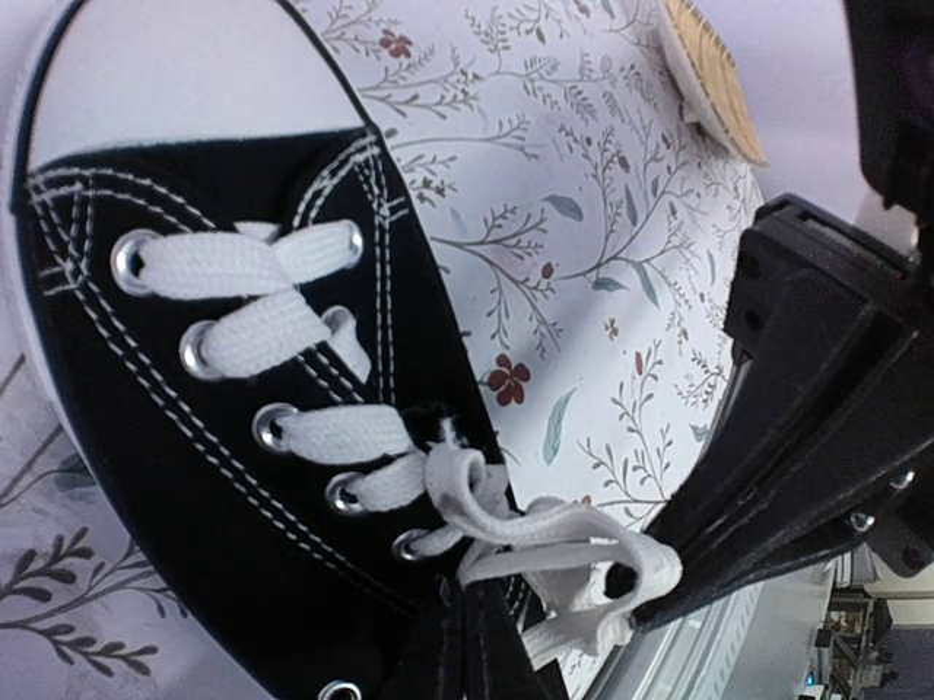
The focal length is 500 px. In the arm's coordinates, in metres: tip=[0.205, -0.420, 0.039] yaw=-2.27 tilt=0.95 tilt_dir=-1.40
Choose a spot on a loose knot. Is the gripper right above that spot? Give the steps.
Loose knot: pixel (475, 489)
Spot straight below the gripper: (375, 565)
Error right in the image ≈ -0.009 m, ignoring height (the point only appears right of the landing spot because of the viewpoint)
Error up in the image ≈ 0.024 m
Image right, in the arm's axes = (cos(yaw), sin(yaw)) = (cos(-2.27), sin(-2.27)) = (-0.644, -0.765)
Image up, in the arm's axes = (-sin(yaw), cos(yaw)) = (0.765, -0.644)
Move = error right · image right + error up · image up = -0.009 · (-0.644, -0.765) + 0.024 · (0.765, -0.644) = (0.024, -0.009) m
Target = tip + move = (0.205, -0.420) + (0.024, -0.009) = (0.229, -0.429) m
Distance to move = √(0.024² + (-0.009)²) = 0.026 m
Lined up (within 0.02 m)? 0.026 ≥ 0.02, so no
